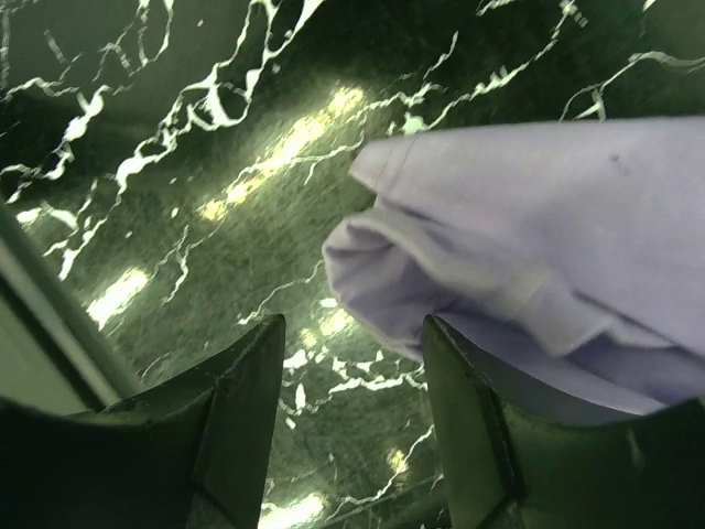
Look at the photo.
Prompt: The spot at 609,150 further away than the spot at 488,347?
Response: Nope

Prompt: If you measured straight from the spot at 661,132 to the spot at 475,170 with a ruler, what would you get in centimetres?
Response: approx 5.5 centimeters

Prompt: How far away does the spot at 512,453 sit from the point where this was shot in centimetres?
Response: Roughly 6.6 centimeters.

